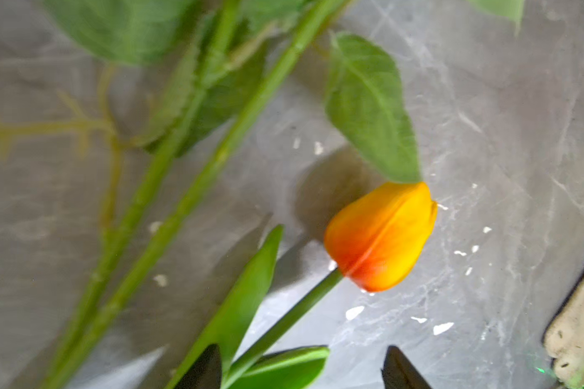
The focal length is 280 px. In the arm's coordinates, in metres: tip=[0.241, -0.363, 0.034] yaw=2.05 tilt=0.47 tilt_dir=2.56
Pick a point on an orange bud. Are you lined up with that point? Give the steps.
Orange bud: at (377, 234)
Where the gripper would land: (272, 314)
Gap right in the image: about 0.033 m
Gap up in the image: about 0.038 m
Image right, in the arm's axes = (cos(yaw), sin(yaw)) = (cos(2.05), sin(2.05)) = (-0.461, 0.887)
Image up, in the arm's axes = (-sin(yaw), cos(yaw)) = (-0.887, -0.461)
Move = gap right * image right + gap up * image up = 0.033 * (-0.461, 0.887) + 0.038 * (-0.887, -0.461) = (-0.049, 0.012) m
New position = tip + move = (0.241, -0.363) + (-0.049, 0.012) = (0.192, -0.351) m
Distance to move = sqrt((-0.049)^2 + 0.012^2) = 0.050 m
Lined up (within 0.02 m)? 0.050 >= 0.02, so no
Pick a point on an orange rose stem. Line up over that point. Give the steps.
Orange rose stem: at (314, 296)
Where the gripper would land: (272, 314)
Gap right in the image: about 0.019 m
Gap up in the image: about 0.005 m
Image right, in the arm's axes = (cos(yaw), sin(yaw)) = (cos(2.05), sin(2.05)) = (-0.461, 0.887)
Image up, in the arm's axes = (-sin(yaw), cos(yaw)) = (-0.887, -0.461)
Move = gap right * image right + gap up * image up = 0.019 * (-0.461, 0.887) + 0.005 * (-0.887, -0.461) = (-0.013, 0.015) m
New position = tip + move = (0.241, -0.363) + (-0.013, 0.015) = (0.228, -0.348) m
Distance to move = sqrt((-0.013)^2 + 0.015^2) = 0.01985 m
Lined up to begin with (within 0.02 m)? 0.01985 < 0.02, so yes
